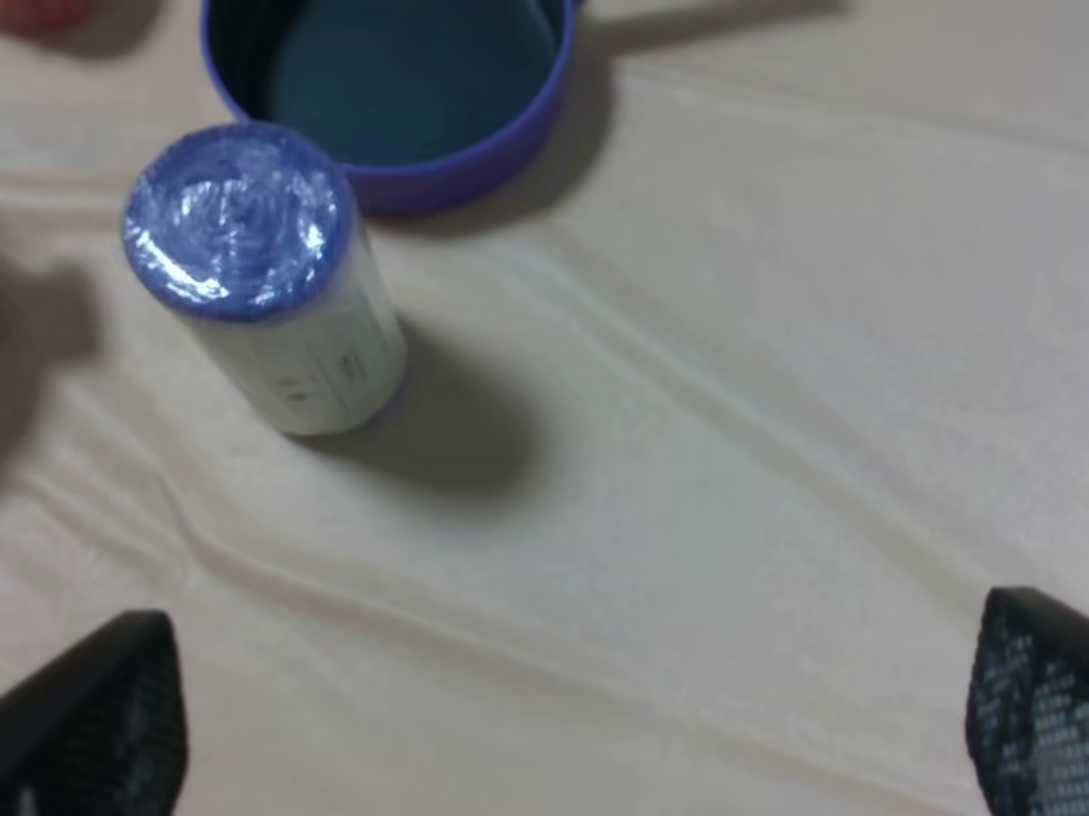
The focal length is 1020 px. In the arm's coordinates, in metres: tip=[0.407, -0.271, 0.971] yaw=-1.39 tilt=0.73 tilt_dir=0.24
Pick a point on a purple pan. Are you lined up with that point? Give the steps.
Purple pan: at (240, 43)
Spot straight below the gripper: (596, 741)
Error right in the image ≈ -0.132 m
Error up in the image ≈ 0.265 m
Image right, in the arm's axes = (cos(yaw), sin(yaw)) = (cos(-1.39), sin(-1.39)) = (0.180, -0.984)
Image up, in the arm's axes = (-sin(yaw), cos(yaw)) = (0.984, 0.180)
Move = error right * image right + error up * image up = -0.132 * (0.180, -0.984) + 0.265 * (0.984, 0.180) = (0.237, 0.178) m
New position = tip + move = (0.407, -0.271) + (0.237, 0.178) = (0.644, -0.093) m
Length of the move = sqrt(0.237^2 + 0.178^2) = 0.296 m
Lined up (within 0.02 m)? 0.296 >= 0.02, so no
